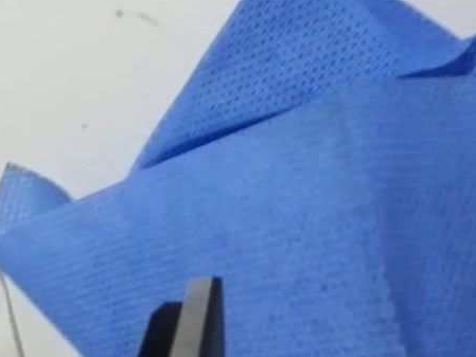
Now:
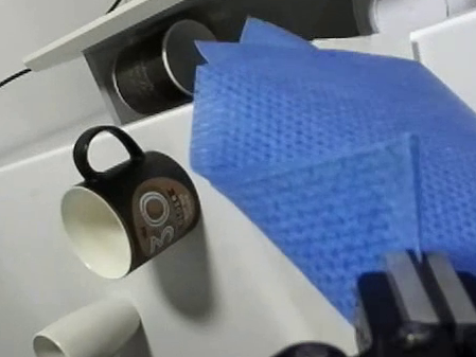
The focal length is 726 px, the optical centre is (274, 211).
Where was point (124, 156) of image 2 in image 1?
out of view
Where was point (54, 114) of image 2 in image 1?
out of view
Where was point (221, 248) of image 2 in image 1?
out of view
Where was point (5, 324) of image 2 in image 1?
out of view
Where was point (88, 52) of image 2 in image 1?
out of view
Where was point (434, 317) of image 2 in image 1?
on the gripper
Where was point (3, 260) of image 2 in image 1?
out of view
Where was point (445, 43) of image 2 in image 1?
out of view
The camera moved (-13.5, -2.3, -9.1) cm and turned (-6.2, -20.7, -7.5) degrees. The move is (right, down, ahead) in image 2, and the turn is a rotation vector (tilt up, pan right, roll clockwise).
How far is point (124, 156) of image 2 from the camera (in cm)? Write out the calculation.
In image 1: out of view, so can't triangulate
Depth by eye ≈ 67.7 cm
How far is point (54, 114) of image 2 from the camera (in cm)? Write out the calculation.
In image 1: out of view, so can't triangulate
Depth by eye ≈ 154.0 cm
